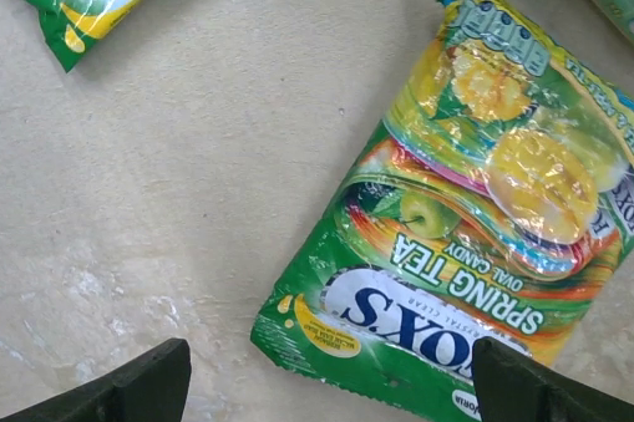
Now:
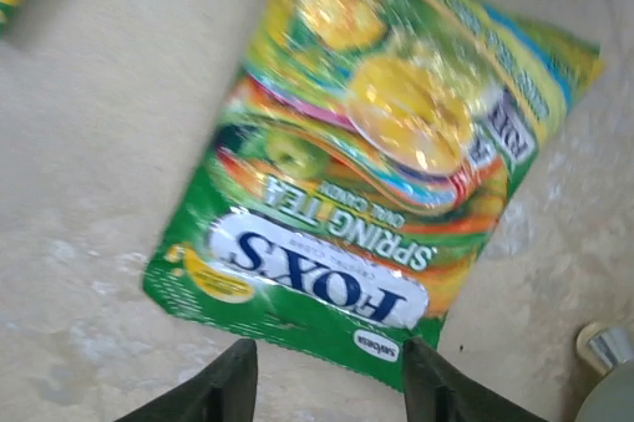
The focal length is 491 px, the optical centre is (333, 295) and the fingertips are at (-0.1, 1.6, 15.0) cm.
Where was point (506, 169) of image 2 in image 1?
[620, 241]
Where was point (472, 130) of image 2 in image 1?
[597, 203]
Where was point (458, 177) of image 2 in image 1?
[579, 246]
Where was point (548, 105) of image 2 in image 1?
out of view
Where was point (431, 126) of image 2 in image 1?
[561, 197]
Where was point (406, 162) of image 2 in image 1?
[533, 229]
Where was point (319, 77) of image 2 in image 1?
[461, 144]
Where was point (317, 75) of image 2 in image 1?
[459, 142]
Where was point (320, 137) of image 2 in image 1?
[455, 201]
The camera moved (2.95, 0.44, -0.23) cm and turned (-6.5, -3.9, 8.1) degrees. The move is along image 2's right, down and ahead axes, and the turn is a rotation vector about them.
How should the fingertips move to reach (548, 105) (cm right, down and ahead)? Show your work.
Match in image 1: out of view, so can't triangulate
Depth ~ 18.2 cm
Right of the camera = (x - centre x) * depth / focal length = (548 - 333) * 18.2 / 491 = 8.0 cm
Down from the camera = (y - centre y) * depth / focal length = (105 - 295) * 18.2 / 491 = -7.0 cm
From the fingertips = (right, down, depth) - fingertips = (8.0, -7.0, 18.2) - (-0.1, 1.6, 15.0) = (8.1, -8.6, 3.2) cm
Between the fingers? no
